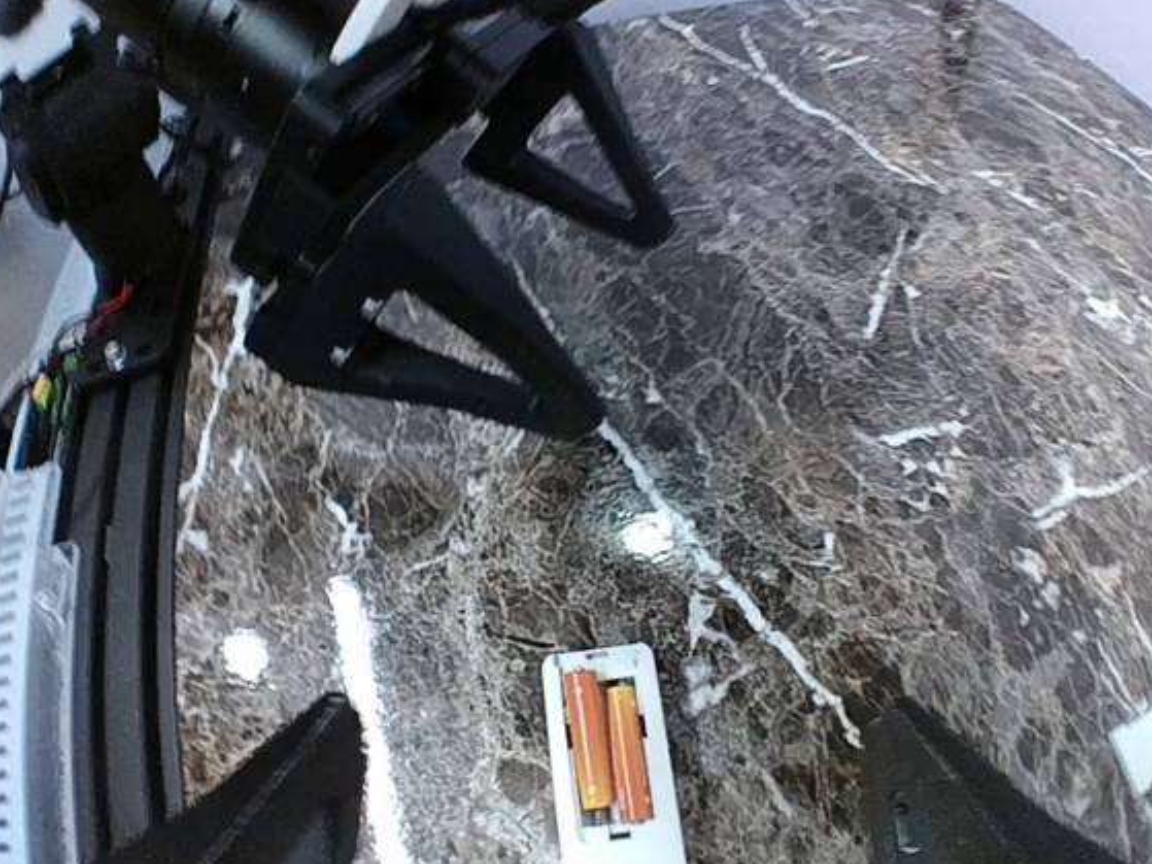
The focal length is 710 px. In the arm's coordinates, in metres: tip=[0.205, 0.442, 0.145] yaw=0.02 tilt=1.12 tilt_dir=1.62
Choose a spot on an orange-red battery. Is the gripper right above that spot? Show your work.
Orange-red battery: at (623, 700)
Spot straight below the gripper: (639, 801)
Gap right in the picture ≈ -0.005 m
Gap up in the picture ≈ 0.032 m
Picture right, in the arm's axes = (cos(yaw), sin(yaw)) = (cos(0.02), sin(0.02)) = (1.000, 0.020)
Picture up, in the arm's axes = (-sin(yaw), cos(yaw)) = (-0.020, 1.000)
Move = gap right × picture right + gap up × picture up = -0.005 × (1.000, 0.020) + 0.032 × (-0.020, 1.000) = (-0.006, 0.032) m
Target = tip + move = (0.205, 0.442) + (-0.006, 0.032) = (0.199, 0.474) m
Length of the move = √((-0.006)² + 0.032²) = 0.033 m
Lined up (within 0.02 m)? 0.033 ≥ 0.02, so no
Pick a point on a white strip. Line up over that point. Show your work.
White strip: at (1150, 745)
Spot straight below the gripper: (639, 801)
Gap right in the picture ≈ 0.186 m
Gap up in the picture ≈ -0.007 m (measured parallel to the ground, though from here the point appears above the landing spot)
Picture right, in the arm's axes = (cos(yaw), sin(yaw)) = (cos(0.02), sin(0.02)) = (1.000, 0.020)
Picture up, in the arm's axes = (-sin(yaw), cos(yaw)) = (-0.020, 1.000)
Move = gap right × picture right + gap up × picture up = 0.186 × (1.000, 0.020) + (-0.007) × (-0.020, 1.000) = (0.186, -0.003) m
Target = tip + move = (0.205, 0.442) + (0.186, -0.003) = (0.391, 0.439) m
Length of the move = √(0.186² + (-0.003)²) = 0.186 m
Lined up to begin with (within 0.02 m)? 0.186 ≥ 0.02, so no
